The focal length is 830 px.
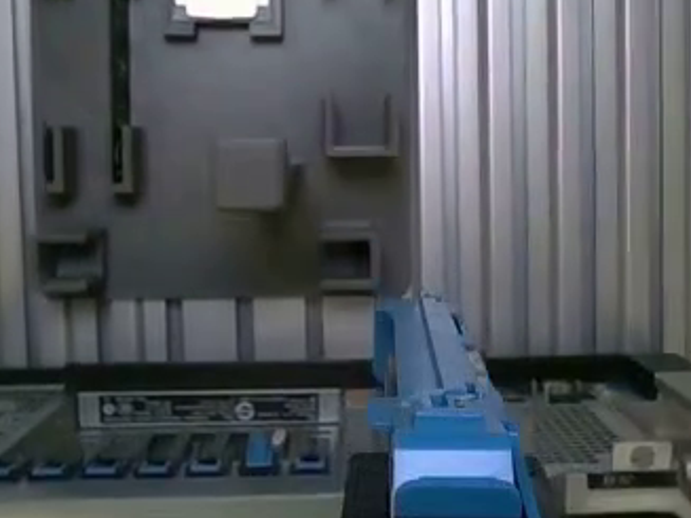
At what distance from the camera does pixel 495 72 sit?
0.46 meters

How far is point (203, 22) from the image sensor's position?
44.8cm

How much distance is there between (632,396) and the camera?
429 millimetres

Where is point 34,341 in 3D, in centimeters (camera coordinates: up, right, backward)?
(-4.6, -17.2, -47.1)

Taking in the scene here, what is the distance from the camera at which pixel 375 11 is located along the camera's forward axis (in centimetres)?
45.4

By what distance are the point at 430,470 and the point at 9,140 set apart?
0.40m

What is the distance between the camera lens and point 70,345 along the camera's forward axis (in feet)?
1.55

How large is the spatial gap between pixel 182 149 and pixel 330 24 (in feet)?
0.35

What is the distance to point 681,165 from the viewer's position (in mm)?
465

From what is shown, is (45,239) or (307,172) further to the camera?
(307,172)

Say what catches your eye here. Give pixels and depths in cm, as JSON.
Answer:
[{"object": "grey fixture plate", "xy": [227, 113], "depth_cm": 45.8}]

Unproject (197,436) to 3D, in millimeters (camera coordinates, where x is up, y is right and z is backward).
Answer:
(-85, -70, -405)

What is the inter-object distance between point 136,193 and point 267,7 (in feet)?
0.41

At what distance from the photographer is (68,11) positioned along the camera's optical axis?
1.467 feet

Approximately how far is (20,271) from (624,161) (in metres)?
0.34

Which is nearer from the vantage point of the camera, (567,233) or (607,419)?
(607,419)

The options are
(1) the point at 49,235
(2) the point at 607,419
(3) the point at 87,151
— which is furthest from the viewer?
(3) the point at 87,151

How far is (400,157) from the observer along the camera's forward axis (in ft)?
1.51
